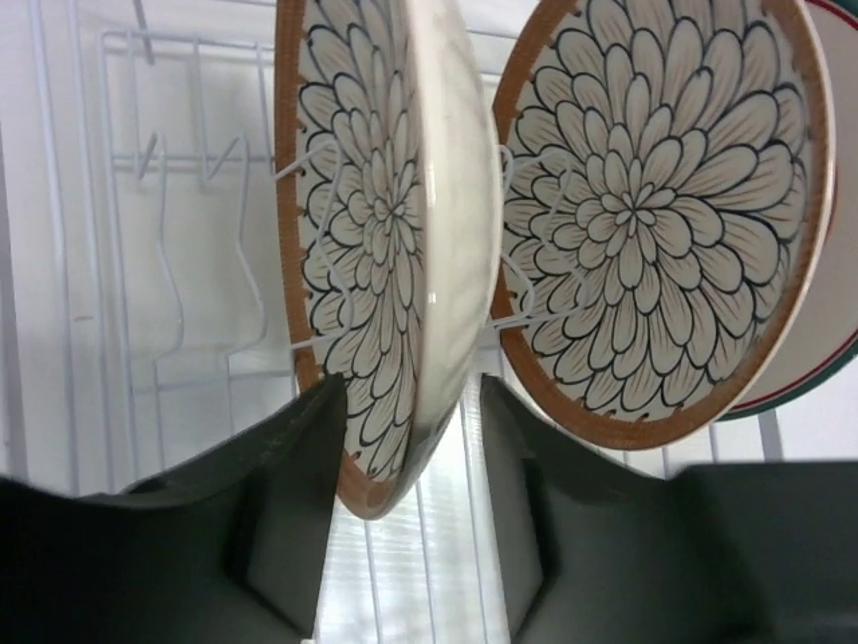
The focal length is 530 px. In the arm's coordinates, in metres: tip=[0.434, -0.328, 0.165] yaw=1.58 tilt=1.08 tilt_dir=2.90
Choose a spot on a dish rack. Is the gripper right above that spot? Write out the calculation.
Dish rack: at (148, 349)
Going straight down, the gripper lands at: (410, 387)
Gap right in the image ≈ -0.078 m
Gap up in the image ≈ 0.023 m
Image right, in the arm's axes = (cos(yaw), sin(yaw)) = (cos(1.58), sin(1.58)) = (-0.009, 1.000)
Image up, in the arm's axes = (-sin(yaw), cos(yaw)) = (-1.000, -0.009)
Move = gap right × image right + gap up × image up = -0.078 × (-0.009, 1.000) + 0.023 × (-1.000, -0.009) = (-0.022, -0.078) m
Goal = tip + move = (0.434, -0.328) + (-0.022, -0.078) = (0.412, -0.406) m
Length of the move = √((-0.022)² + (-0.078)²) = 0.081 m
Lined up (within 0.02 m)? 0.081 ≥ 0.02, so no
